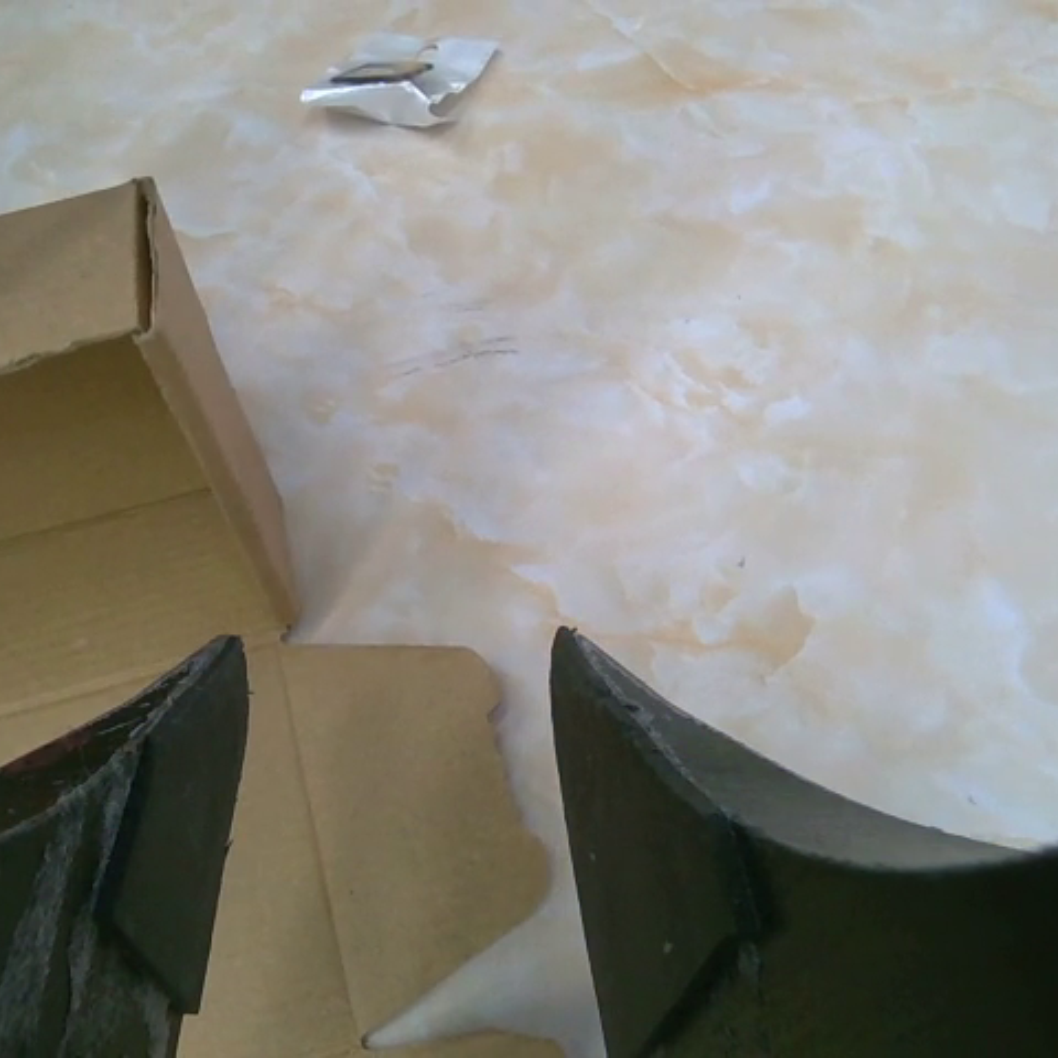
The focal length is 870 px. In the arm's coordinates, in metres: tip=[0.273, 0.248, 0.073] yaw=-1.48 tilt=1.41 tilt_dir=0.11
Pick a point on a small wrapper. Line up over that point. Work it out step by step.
Small wrapper: pixel (406, 82)
Spot straight below the gripper: (427, 753)
Gap right in the picture ~ -0.004 m
Gap up in the picture ~ 0.215 m
Picture right, in the arm's axes = (cos(yaw), sin(yaw)) = (cos(-1.48), sin(-1.48)) = (0.091, -0.996)
Picture up, in the arm's axes = (-sin(yaw), cos(yaw)) = (0.996, 0.091)
Move = gap right * picture right + gap up * picture up = -0.004 * (0.091, -0.996) + 0.215 * (0.996, 0.091) = (0.214, 0.024) m
Target = tip + move = (0.273, 0.248) + (0.214, 0.024) = (0.487, 0.272) m
Length of the move = sqrt(0.214**2 + 0.024**2) = 0.215 m
Lined up to begin with (within 0.02 m)? 0.215 >= 0.02, so no
